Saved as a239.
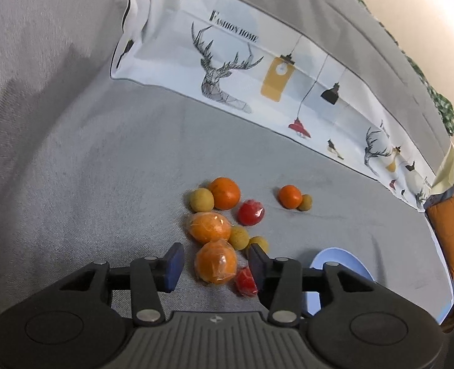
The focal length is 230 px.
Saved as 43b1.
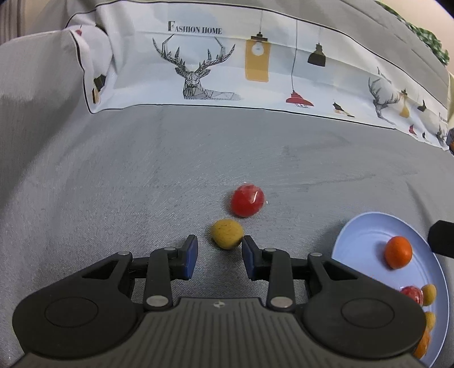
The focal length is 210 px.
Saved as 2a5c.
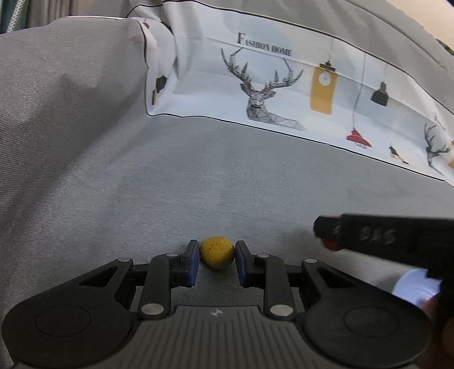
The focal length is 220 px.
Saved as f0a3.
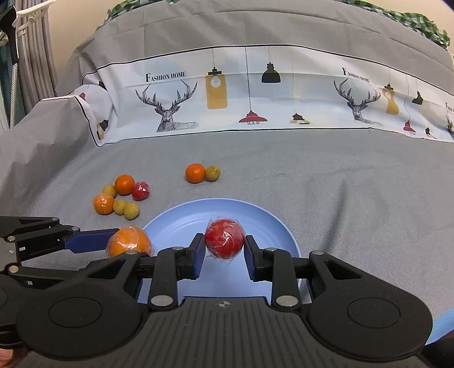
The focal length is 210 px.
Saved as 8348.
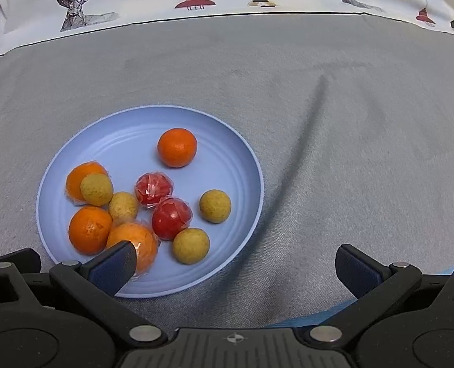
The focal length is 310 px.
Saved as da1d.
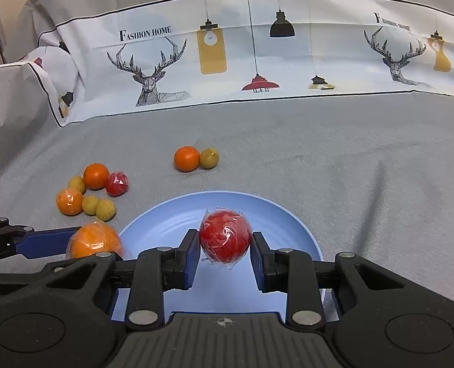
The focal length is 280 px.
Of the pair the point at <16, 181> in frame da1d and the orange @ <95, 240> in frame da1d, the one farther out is the point at <16, 181> in frame da1d.
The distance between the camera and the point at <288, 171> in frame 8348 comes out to 11.4 inches.
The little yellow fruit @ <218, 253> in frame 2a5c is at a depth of 5.5 inches.
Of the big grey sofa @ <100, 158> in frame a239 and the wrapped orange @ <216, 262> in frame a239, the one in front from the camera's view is the wrapped orange.
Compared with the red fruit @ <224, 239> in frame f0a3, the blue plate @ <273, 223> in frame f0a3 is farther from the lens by 5.0 inches.
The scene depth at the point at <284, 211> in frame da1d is 10.7 inches.
